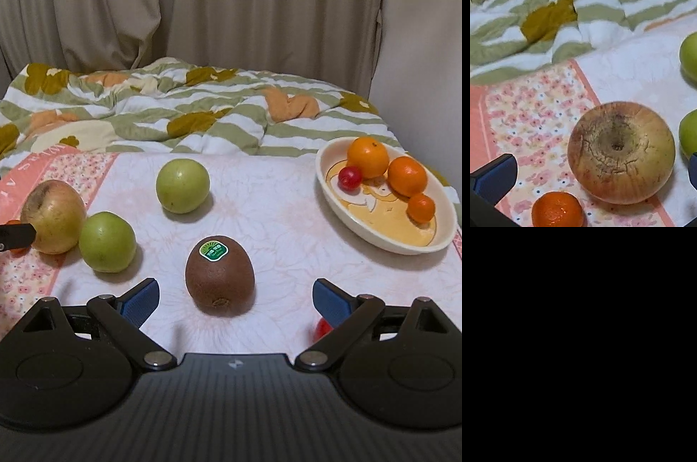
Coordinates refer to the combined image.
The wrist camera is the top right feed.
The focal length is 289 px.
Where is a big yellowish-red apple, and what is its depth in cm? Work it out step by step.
Pixel: (621, 152)
Edges: (568, 141), (674, 165)
Size in pixels = √((674 − 568)² + (165 − 141)²) = 109 px
True size ≈ 7.1 cm
Distance from the camera = focal length × true size ÷ size in pixels = 289 × 7.1 ÷ 109 = 18.8 cm
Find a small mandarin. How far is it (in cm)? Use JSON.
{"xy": [558, 212], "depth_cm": 17.6}
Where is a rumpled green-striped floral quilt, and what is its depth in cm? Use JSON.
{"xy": [488, 15], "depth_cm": 74.9}
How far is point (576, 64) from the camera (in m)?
0.319
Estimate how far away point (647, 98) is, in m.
0.274
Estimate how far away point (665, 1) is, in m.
0.766
